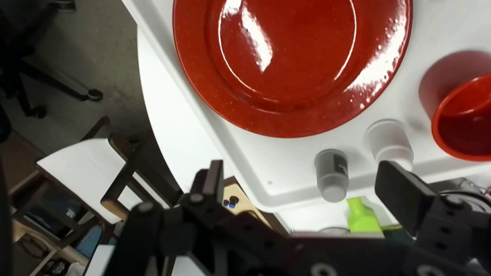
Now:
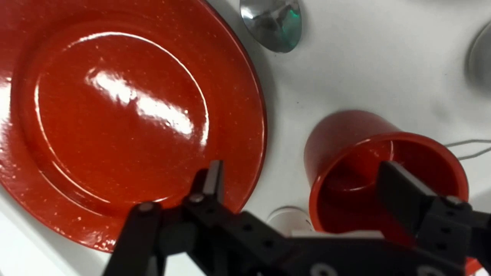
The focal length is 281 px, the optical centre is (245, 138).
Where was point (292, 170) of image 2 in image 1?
[405, 92]
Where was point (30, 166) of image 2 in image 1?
[204, 58]
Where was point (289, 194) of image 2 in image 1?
[395, 110]
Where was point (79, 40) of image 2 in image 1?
out of view
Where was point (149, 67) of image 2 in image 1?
out of view
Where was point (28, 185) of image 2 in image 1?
[200, 72]
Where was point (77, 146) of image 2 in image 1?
[241, 48]
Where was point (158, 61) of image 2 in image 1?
out of view
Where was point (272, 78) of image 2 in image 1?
[418, 14]
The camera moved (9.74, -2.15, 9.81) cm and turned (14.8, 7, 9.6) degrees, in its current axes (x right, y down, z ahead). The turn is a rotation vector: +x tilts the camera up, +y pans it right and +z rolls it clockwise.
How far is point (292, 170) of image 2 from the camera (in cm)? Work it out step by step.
Same point in image 1: (405, 92)
Lens distortion: small
Corrected for the turn = (405, 92) rotated by (-14.8, -7, -9.6) degrees = (357, 144)
Shift in x = 357 - 292 = 65 px
Pixels from centre = 357 - 245 = 112 px
Depth = (focal length · move right - pixels from centre · move ahead) / shift = (281 · 9.74 - 112 · 9.81) / 65 = (2736.94 - 1098.72) / 65 = 1638.22 / 65 = 25.2 cm
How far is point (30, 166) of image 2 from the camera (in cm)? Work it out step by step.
Same point in image 1: (204, 58)
Lens distortion: small
Corrected for the turn = (204, 58) rotated by (-14.8, -7, -9.6) degrees = (163, 142)
Shift in x = 163 - 30 = 133 px
Pixels from centre = 163 - 245 = -82 px
Depth = (focal length · move right - pixels from centre · move ahead) / shift = (281 · 9.74 - (-82) · 9.81) / 133 = (2736.94 - (-804.42)) / 133 = 3541.36 / 133 = 26.6 cm
